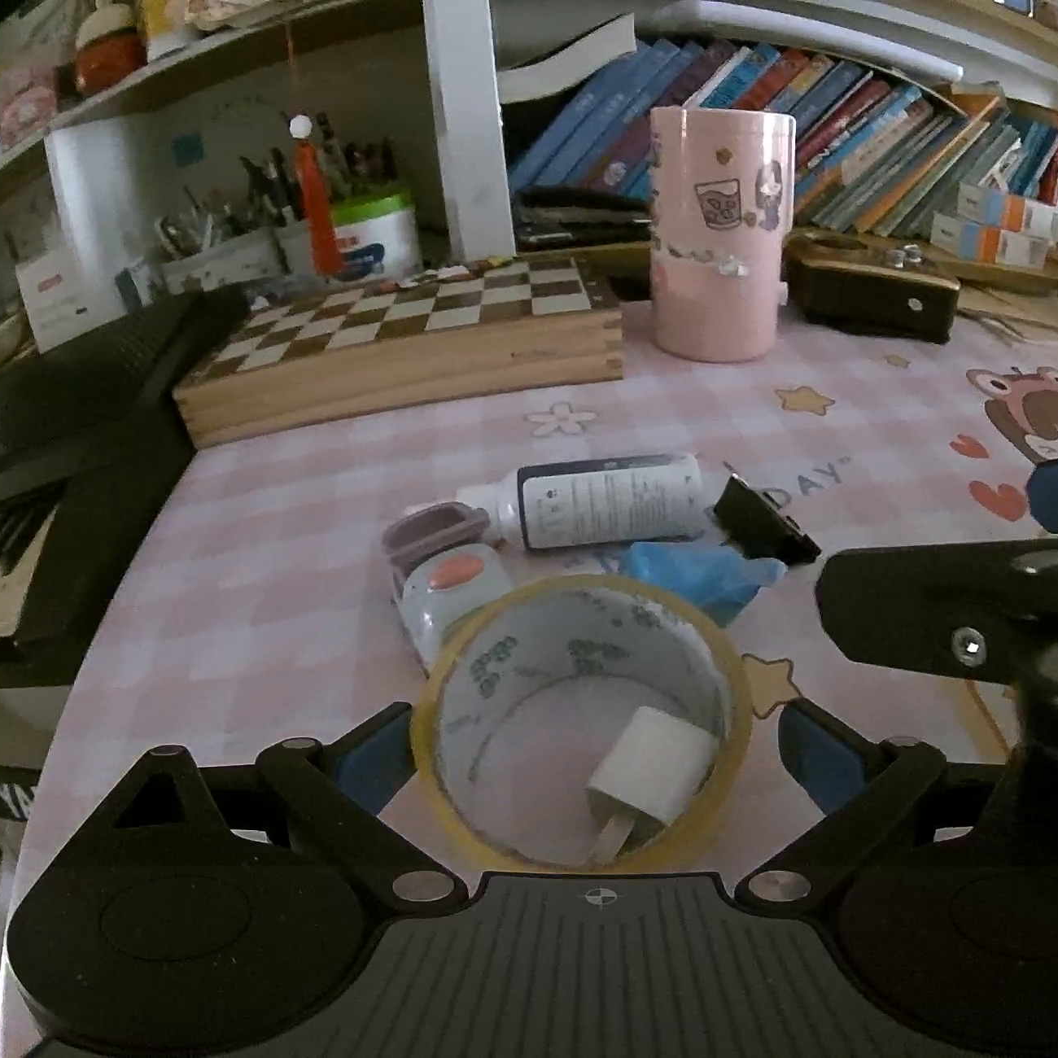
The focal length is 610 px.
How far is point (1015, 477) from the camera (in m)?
0.273
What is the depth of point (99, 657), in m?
0.207
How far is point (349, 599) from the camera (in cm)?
22.9
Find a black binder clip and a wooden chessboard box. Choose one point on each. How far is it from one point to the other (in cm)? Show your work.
Black binder clip: at (761, 522), depth ≈ 23.1 cm
Wooden chessboard box: at (407, 343), depth ≈ 31.4 cm
Gap across the image ≈ 20.2 cm
Depth gap = 31.4 − 23.1 = 8.3 cm
Straight-line distance = √(gap across the image² + depth gap²) = √(20.2² + 8.3²) = 21.8 cm
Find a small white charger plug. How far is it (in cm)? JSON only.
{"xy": [655, 774], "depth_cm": 14.1}
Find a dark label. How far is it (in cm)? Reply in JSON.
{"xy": [602, 505], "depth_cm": 22.5}
